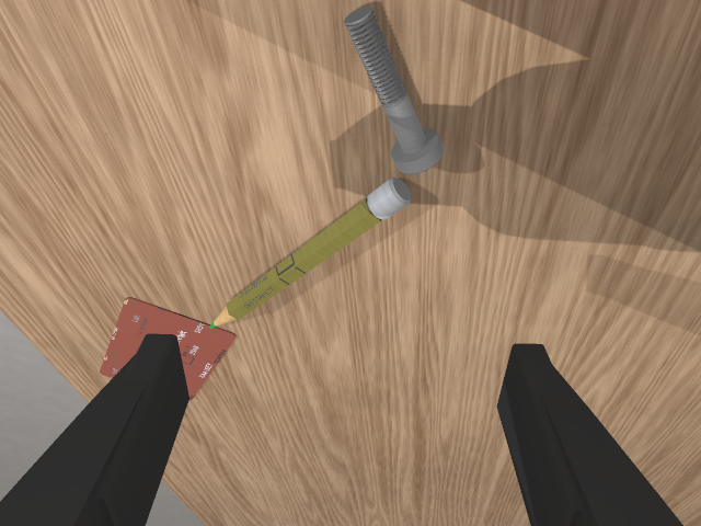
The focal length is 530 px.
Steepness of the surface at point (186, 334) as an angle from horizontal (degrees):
0°
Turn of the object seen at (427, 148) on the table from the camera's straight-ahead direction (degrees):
29°
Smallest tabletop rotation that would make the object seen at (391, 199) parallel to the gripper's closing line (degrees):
49°
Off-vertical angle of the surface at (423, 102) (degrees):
90°
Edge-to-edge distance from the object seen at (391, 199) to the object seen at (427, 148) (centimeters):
0.9 cm
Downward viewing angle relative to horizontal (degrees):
41°
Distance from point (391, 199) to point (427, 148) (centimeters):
2.4 cm
